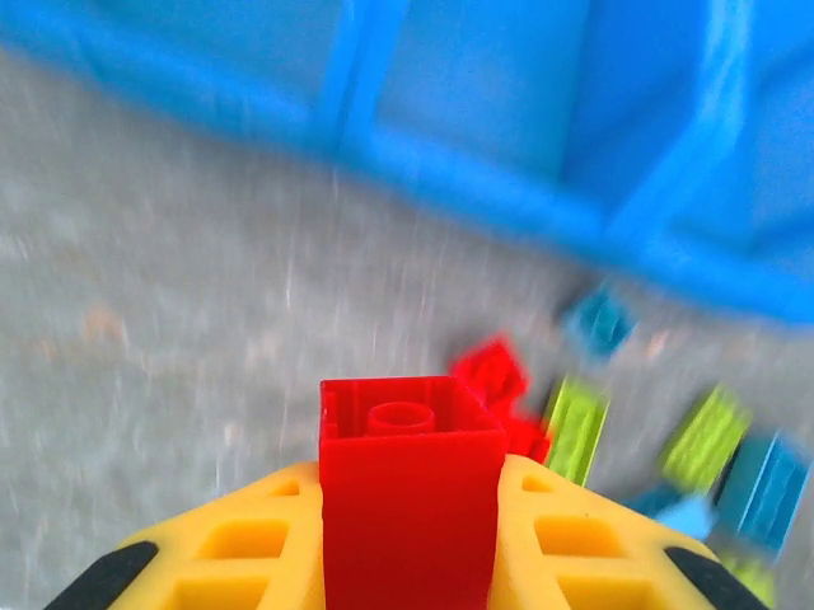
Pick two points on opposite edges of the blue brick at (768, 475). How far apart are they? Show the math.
Actual size ≈ 6.4 cm
Edges: (745, 537), (783, 440)
Size in the image = √((783 - 745)² + (537 - 440)²) = 104 px
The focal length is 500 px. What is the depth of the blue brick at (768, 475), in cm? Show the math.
Depth = focal length · actual size / size in the image = 500 · 6.4 / 104 = 30.8 cm
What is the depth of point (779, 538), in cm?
28.6
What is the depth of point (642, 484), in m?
0.30
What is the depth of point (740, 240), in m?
0.35
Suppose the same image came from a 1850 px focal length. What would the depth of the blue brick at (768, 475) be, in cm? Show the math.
Depth = focal length · actual size / size in the image = 1850 · 6.4 / 104 = 113.8 cm
